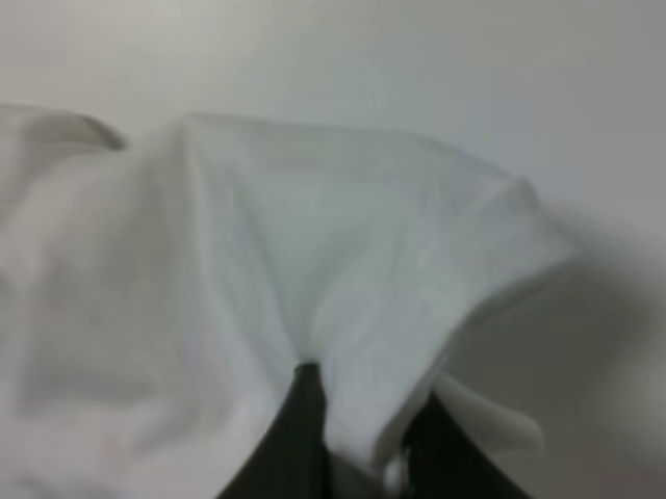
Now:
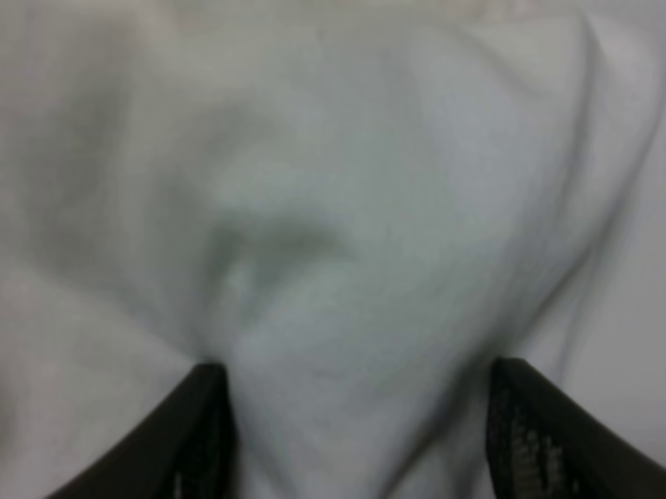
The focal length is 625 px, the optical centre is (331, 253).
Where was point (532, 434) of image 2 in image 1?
moved
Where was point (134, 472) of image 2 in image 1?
on the gripper
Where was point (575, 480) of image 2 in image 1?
on the gripper
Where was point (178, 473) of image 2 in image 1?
on the gripper
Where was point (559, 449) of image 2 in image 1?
on the gripper
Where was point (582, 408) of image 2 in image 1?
on the gripper
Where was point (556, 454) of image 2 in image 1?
on the gripper
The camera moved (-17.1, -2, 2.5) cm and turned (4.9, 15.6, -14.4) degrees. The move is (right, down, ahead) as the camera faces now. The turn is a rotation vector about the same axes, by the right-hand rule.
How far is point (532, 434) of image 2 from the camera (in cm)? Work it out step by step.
In image 1: it moved, so can't triangulate
Estimated depth ≈ 11.3 cm
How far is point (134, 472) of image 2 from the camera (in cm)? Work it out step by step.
In image 1: it moves with the camera, so can't triangulate
Estimated depth ≈ 9.1 cm
